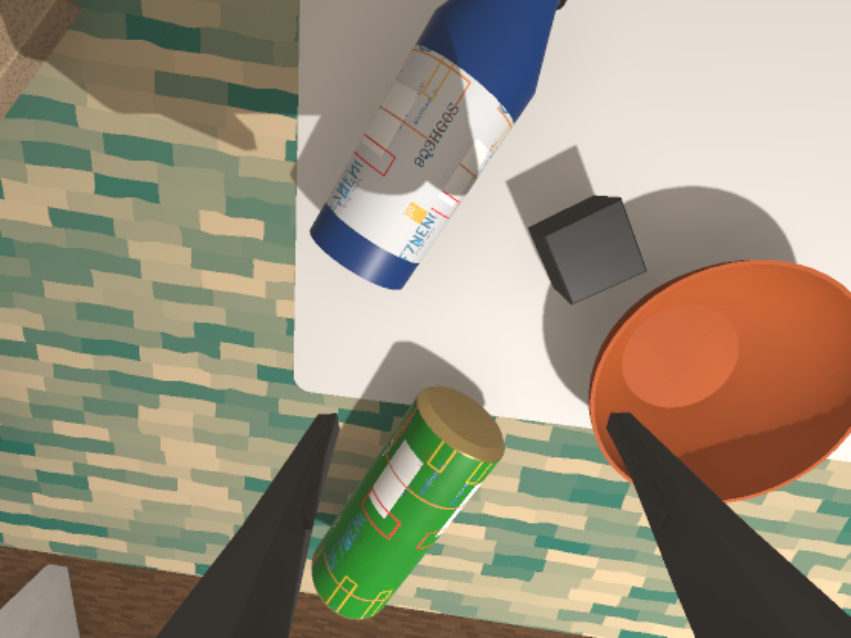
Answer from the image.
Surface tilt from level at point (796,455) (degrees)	71
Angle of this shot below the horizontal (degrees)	71
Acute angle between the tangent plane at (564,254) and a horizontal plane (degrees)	1
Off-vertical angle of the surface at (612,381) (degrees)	46
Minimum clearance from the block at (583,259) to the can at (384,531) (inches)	3
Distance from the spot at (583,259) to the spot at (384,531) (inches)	6
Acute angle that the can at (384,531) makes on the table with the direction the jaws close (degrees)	59
